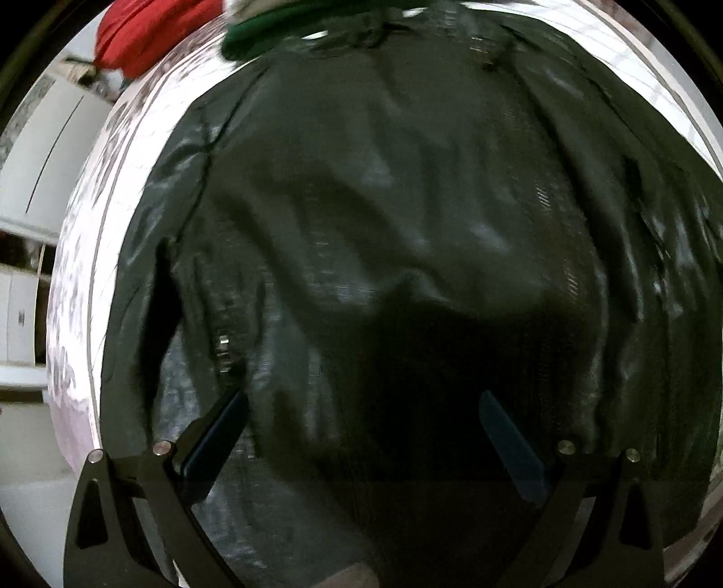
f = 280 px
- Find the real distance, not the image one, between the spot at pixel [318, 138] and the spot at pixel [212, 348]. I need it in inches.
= 7.1
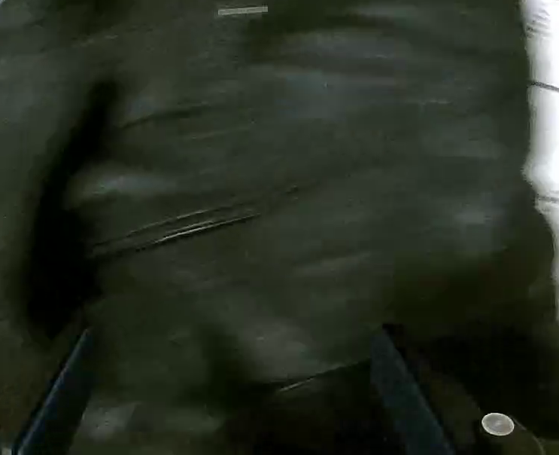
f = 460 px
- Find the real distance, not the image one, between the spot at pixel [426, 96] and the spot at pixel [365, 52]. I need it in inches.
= 1.3
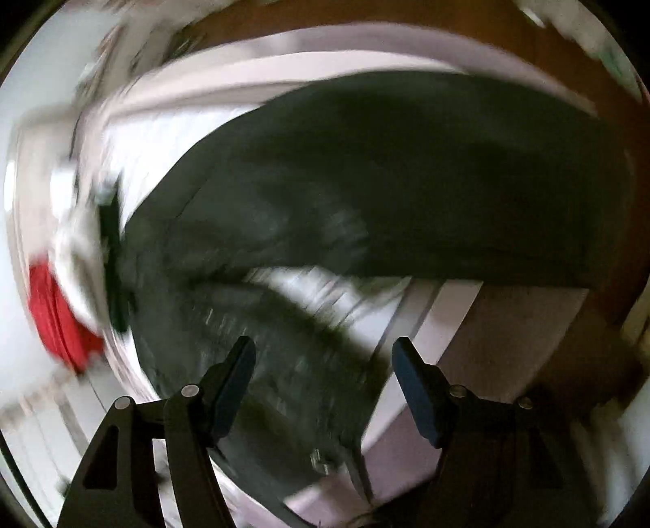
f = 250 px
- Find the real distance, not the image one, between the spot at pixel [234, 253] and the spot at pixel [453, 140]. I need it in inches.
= 8.3
